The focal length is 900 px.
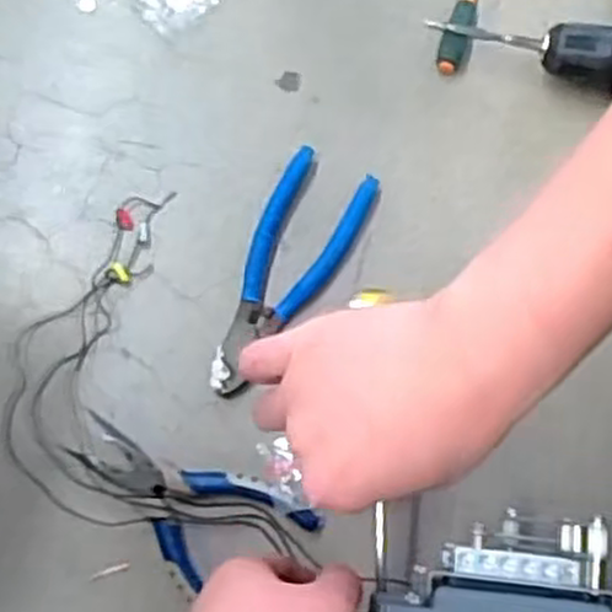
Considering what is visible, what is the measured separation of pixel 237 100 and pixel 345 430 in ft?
0.947

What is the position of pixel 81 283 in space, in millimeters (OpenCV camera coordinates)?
(-143, -15, 578)

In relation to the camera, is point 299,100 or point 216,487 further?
point 299,100

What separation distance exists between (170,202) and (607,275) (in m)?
0.326

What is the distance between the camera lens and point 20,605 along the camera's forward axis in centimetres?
54.1

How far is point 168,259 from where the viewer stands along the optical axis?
58.1cm

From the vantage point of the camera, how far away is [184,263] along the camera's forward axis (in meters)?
0.581

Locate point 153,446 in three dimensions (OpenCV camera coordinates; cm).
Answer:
(-9.2, 8.4, 54.9)

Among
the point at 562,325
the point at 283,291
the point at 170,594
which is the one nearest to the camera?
the point at 562,325

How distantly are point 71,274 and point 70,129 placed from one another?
101 mm

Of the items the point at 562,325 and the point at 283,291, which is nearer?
the point at 562,325

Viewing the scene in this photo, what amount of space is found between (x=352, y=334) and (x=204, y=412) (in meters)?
0.165

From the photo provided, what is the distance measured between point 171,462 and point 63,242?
6.29 inches

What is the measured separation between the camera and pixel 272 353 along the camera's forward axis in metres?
0.433

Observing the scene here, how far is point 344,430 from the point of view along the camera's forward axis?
1.316 feet

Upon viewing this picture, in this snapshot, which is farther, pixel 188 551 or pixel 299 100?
pixel 299 100

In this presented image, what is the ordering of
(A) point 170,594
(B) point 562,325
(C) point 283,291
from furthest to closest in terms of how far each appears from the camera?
(C) point 283,291, (A) point 170,594, (B) point 562,325

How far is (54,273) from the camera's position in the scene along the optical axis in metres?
0.580

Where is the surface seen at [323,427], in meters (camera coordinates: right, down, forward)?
(0.008, 0.054, 0.409)

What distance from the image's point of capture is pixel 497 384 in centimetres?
36.6

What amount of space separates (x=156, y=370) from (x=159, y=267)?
67mm

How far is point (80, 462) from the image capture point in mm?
546

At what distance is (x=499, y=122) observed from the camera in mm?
600
